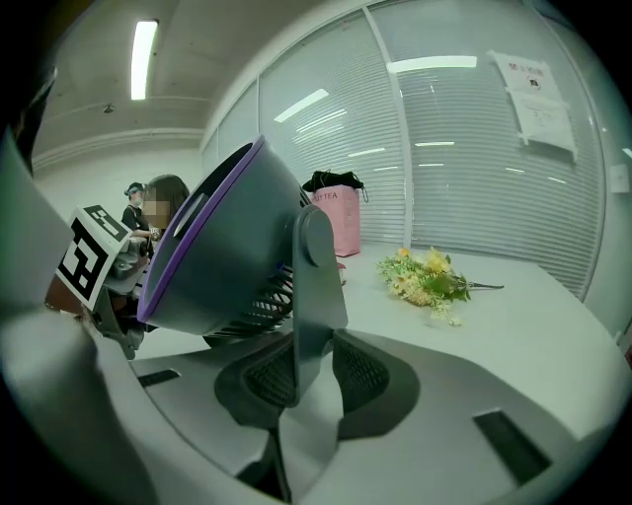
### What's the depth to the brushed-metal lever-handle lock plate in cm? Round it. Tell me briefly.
I can't see the brushed-metal lever-handle lock plate here.

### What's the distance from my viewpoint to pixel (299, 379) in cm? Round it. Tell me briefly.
Looks like 7cm.

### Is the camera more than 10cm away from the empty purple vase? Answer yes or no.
I can't find the empty purple vase in this picture.

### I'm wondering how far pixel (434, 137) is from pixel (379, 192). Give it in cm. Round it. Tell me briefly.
roughly 36cm

